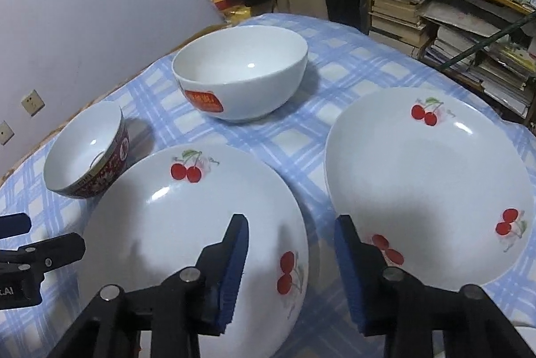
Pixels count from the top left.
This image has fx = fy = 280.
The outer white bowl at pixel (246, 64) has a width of 11.5 cm.
